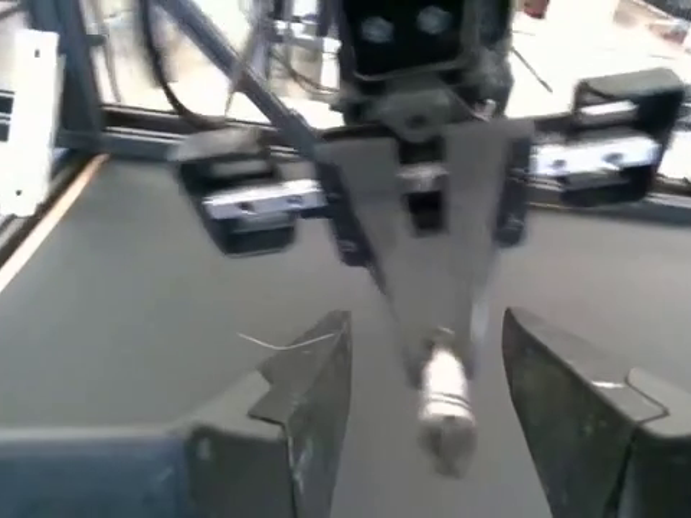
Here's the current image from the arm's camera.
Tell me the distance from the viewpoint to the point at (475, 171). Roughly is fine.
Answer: 0.15 m
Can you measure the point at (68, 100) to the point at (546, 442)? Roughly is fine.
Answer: 0.49 m
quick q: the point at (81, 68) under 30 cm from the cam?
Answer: No
